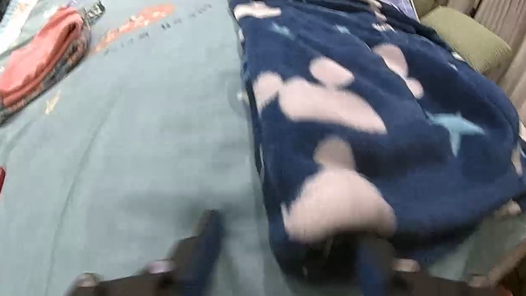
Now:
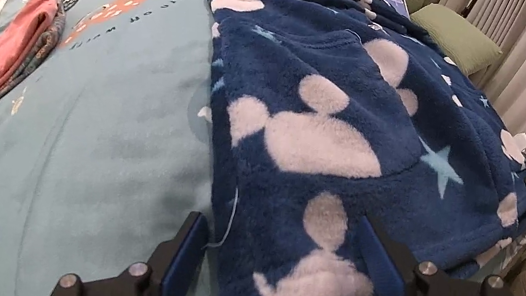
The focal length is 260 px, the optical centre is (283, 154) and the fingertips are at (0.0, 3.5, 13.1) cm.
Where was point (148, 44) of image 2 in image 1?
[182, 45]
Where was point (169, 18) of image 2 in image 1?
[198, 25]
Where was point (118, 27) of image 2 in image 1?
[150, 34]
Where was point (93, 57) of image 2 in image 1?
[127, 61]
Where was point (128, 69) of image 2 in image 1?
[167, 66]
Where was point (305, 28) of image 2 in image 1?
[319, 29]
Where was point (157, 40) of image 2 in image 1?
[190, 42]
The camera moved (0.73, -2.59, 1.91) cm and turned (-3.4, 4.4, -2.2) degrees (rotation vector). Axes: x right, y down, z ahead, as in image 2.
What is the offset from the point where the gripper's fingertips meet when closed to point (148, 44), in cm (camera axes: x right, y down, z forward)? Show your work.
In image 1: (182, 45)
Lens distortion: too large to triangulate
Depth by eye ≈ 19.4 cm
Right of the camera ≈ -12.1 cm
Down from the camera ≈ -9.9 cm
Offset = (right, down, depth) − fingertips = (-12.1, -9.9, 19.4) − (0.0, 3.5, 13.1) = (-12.1, -13.4, 6.3) cm
If I closed now, would that point be between the fingertips? no
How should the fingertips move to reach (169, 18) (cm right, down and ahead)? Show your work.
In image 1: (198, 25)
Lens distortion: too large to triangulate
Depth by eye ≈ 22.9 cm
Right of the camera ≈ -12.0 cm
Down from the camera ≈ -14.5 cm
Offset = (right, down, depth) − fingertips = (-12.0, -14.5, 22.9) − (0.0, 3.5, 13.1) = (-12.0, -18.0, 9.8) cm
If I closed now, would that point be between the fingertips? no
